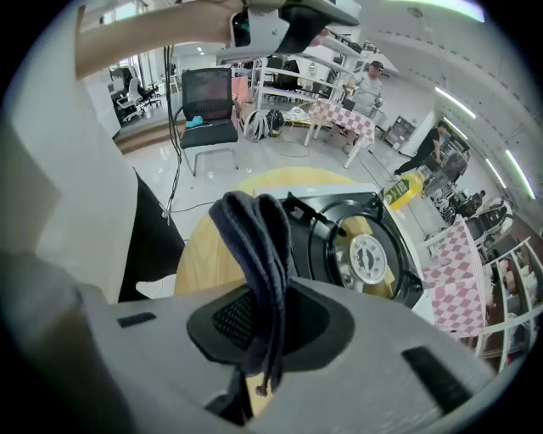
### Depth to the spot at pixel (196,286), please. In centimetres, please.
16.3

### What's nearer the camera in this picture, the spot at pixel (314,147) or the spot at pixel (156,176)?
spot at pixel (156,176)

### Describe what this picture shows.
A gripper holds a dark cloth over a round wooden table with a black portable stove and a yellow bottle, in a bright room with chairs, checkered tablecloths and people in the background.

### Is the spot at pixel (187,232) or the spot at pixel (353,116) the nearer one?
spot at pixel (187,232)

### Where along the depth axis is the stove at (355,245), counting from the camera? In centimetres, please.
15.1

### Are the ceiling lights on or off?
On

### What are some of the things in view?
Cloth, portable stove, yellow bottle, chairs, tables, people

